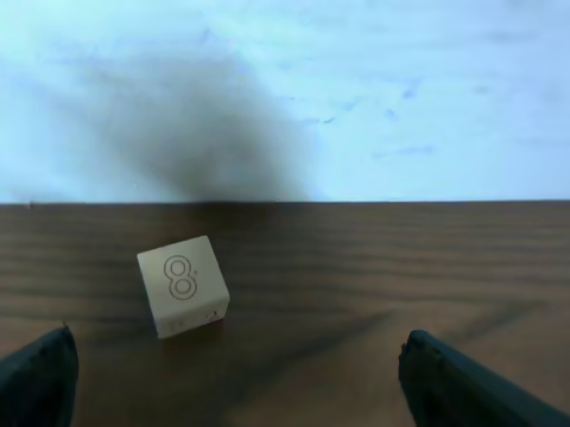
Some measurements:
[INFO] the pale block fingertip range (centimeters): 6.0
